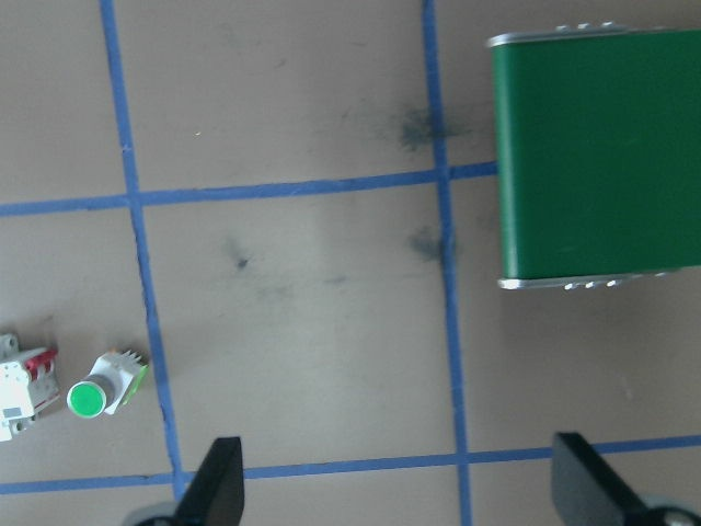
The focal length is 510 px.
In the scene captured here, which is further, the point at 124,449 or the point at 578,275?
the point at 124,449

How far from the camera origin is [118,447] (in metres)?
0.43

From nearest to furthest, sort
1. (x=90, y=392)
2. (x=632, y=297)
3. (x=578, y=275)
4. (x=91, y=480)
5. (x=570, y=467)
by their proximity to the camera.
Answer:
(x=570, y=467) → (x=578, y=275) → (x=90, y=392) → (x=632, y=297) → (x=91, y=480)

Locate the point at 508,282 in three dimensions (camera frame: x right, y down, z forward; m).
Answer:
(0.101, 0.015, 0.338)

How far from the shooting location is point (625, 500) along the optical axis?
4.32 inches

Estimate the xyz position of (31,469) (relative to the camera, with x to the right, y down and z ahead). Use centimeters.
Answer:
(-27.9, 18.0, 43.1)

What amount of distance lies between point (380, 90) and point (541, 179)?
141mm

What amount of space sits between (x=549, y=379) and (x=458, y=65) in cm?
26.1

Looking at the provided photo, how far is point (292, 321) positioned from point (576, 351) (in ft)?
0.76

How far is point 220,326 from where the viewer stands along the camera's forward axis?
0.41m

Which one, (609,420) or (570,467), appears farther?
(609,420)

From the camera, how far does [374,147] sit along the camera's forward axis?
39.2 centimetres

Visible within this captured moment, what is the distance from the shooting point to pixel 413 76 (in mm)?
385

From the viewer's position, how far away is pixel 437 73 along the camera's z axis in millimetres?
384

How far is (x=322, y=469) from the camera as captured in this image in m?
0.43

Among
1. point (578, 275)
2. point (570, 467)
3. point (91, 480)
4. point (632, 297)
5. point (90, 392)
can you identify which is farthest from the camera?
point (91, 480)

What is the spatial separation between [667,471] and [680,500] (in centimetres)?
3.0

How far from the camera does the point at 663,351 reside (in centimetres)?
41.1

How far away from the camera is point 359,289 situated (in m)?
0.41

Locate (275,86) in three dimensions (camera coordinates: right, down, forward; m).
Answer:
(-0.062, -0.133, 0.387)

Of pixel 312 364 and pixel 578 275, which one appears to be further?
pixel 312 364

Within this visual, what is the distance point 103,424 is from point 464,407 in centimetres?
30.3

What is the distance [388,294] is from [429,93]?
159 millimetres
